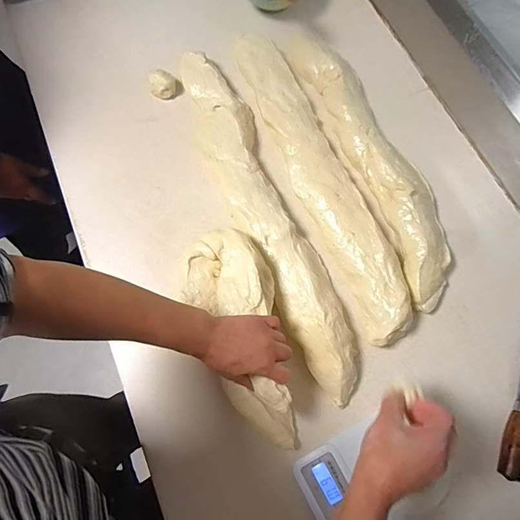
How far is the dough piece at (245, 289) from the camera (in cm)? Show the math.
Endpoints: (238, 230), (270, 439)
Real span ≈ 30.6 cm
Span in pixels = sqrt((270 - 238)^2 + (439 - 230)^2) = 211 px
Focal length ≈ 370 px
Depth = focal length * real span / span in pixels = 370 * 30.6 / 211 = 53.7 cm
